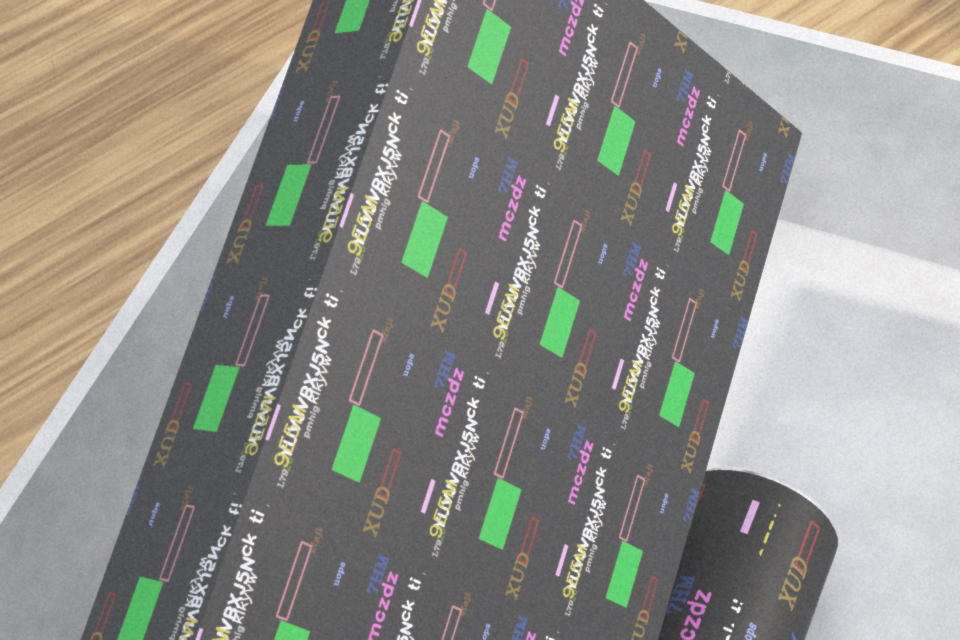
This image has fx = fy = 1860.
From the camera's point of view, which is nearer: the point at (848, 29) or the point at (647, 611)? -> point at (647, 611)
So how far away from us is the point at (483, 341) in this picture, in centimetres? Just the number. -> 58.0
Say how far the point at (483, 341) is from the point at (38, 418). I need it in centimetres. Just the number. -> 32.7
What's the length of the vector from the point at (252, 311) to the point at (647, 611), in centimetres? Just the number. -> 18.6
